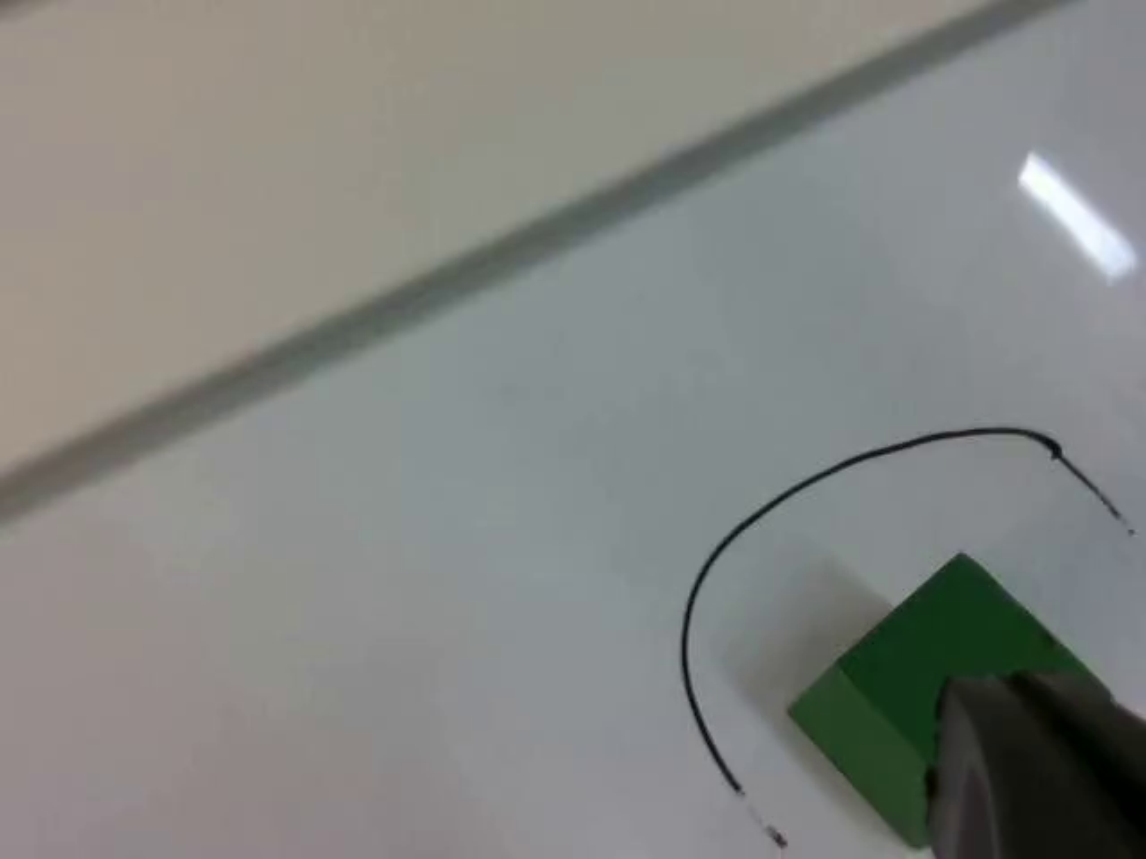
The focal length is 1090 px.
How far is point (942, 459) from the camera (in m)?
0.351
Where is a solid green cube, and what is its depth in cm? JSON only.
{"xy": [960, 627], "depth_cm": 27.3}
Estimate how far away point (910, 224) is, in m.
0.389
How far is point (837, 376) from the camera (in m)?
0.361
